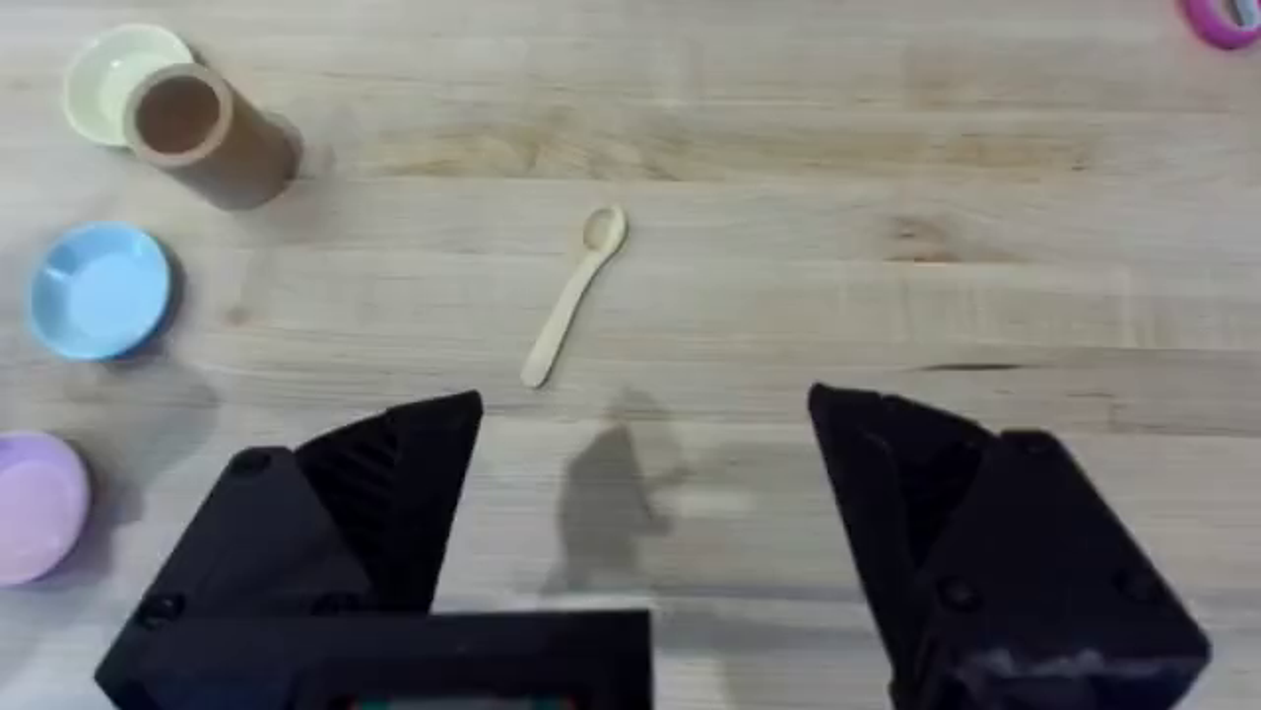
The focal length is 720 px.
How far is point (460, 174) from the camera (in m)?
0.416
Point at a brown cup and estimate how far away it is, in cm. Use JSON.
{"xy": [203, 135], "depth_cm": 39.1}
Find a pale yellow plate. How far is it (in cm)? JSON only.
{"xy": [109, 77], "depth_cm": 43.3}
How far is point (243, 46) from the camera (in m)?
0.439
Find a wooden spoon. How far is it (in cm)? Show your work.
Location: (574, 294)
Edge pixels: (527, 385), (617, 206)
Apparent size = sqrt((617 - 527)**2 + (385 - 206)**2) = 200 px
Physical size ~ 11.2 cm
Distance from the camera = focal length * physical size / apparent size = 720 * 11.2 / 200 = 40.3 cm
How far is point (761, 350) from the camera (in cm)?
38.8
